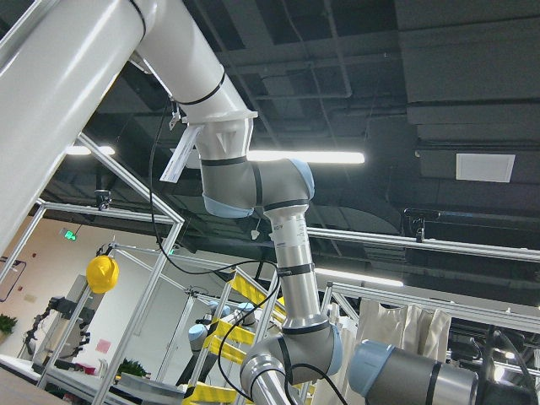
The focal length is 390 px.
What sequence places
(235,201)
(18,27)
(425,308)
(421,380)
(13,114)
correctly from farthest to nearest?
(425,308), (235,201), (18,27), (13,114), (421,380)

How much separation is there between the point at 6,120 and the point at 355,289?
1862 mm

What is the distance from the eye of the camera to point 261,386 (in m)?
0.664

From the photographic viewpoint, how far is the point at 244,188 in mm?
881

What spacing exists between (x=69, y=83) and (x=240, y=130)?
39.1cm

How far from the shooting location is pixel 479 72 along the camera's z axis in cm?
293.3

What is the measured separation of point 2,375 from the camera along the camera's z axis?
170.9 centimetres

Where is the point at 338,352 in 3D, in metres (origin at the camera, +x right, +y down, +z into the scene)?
(0.143, 0.318, 0.822)

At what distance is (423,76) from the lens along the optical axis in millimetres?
3096

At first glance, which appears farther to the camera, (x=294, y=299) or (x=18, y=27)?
(x=294, y=299)

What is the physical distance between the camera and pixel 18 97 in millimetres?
492

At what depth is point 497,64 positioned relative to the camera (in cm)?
281.8

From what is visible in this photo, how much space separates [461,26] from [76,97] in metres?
2.759

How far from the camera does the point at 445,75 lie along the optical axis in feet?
9.967

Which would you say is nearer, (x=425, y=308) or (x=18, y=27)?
(x=18, y=27)

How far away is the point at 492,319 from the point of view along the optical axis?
71.07 inches

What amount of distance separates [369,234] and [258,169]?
29.90 inches

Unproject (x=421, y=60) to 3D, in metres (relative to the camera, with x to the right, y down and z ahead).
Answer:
(1.134, -1.064, 2.942)

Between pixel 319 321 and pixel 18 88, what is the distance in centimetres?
65.9

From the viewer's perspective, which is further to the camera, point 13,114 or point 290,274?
point 290,274

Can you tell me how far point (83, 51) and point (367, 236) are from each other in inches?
47.23

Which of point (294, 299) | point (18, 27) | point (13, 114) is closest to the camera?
point (13, 114)

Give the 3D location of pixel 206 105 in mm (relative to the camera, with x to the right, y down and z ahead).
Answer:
(-133, -197, 801)
